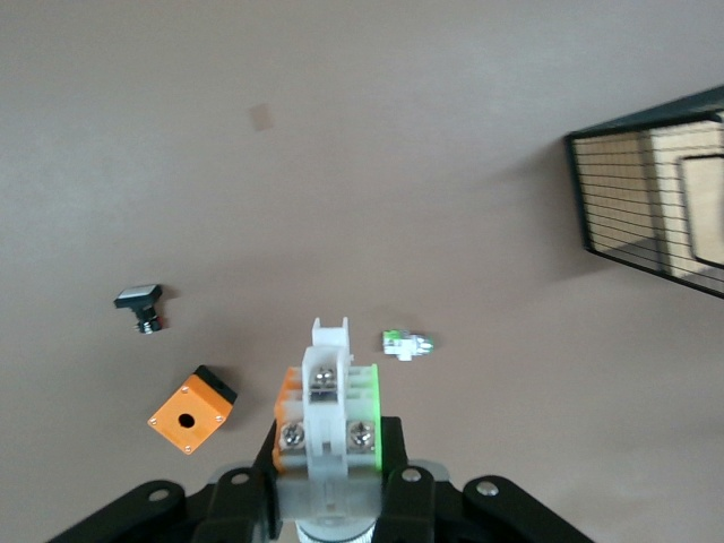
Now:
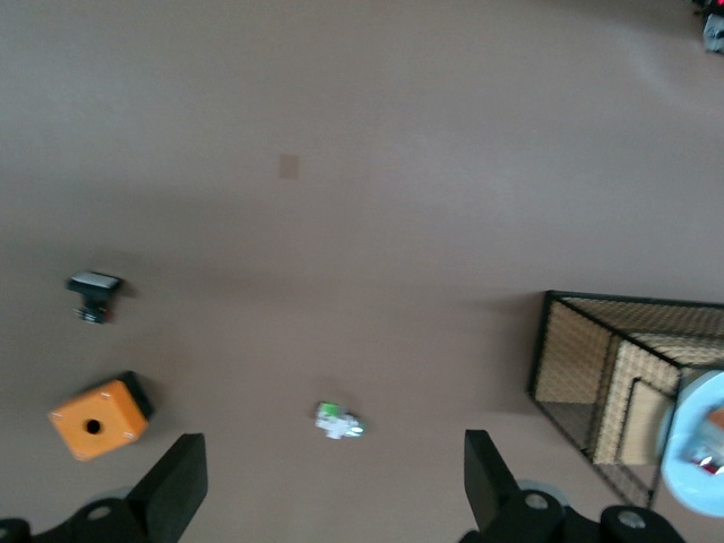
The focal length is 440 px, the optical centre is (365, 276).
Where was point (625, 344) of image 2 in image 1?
[655, 134]
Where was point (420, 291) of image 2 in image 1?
[433, 187]
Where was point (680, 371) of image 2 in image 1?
[721, 123]
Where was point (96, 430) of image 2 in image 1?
[191, 423]
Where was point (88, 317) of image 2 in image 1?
[146, 328]
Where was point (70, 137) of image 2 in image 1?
[65, 173]
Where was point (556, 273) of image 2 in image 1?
[566, 112]
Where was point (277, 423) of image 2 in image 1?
hidden
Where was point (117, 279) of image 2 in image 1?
[154, 285]
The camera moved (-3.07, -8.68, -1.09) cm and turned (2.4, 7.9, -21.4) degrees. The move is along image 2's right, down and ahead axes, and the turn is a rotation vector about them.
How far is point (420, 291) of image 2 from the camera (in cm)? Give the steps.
In image 1: (433, 187)
Lens distortion: small
With the camera's turn undone = (433, 187) rotated by (-2.4, -7.9, 21.4) degrees = (397, 226)
Shift in y = 226 - 291 = -65 px
Pixels from centre = 226 - 276 = -50 px
Depth = (focal length * move down - pixels from centre * move ahead) / shift = (440 * (-8.68) - (-50) * (-1.09)) / (-65) = (-3819.2 - 54.5) / (-65) = -3873.7 / (-65) = 59.6 cm
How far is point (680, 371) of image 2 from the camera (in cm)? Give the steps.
In image 1: (721, 123)
Lens distortion: small
With the camera's turn undone = (721, 123) rotated by (-2.4, -7.9, 21.4) degrees = (653, 271)
Shift in y = 271 - 371 = -100 px
Pixels from centre = 271 - 276 = -5 px
Depth = (focal length * move down - pixels from centre * move ahead) / shift = (440 * (-8.68) - (-5) * (-1.09)) / (-100) = (-3819.2 - 5.45) / (-100) = -3824.65 / (-100) = 38.2 cm
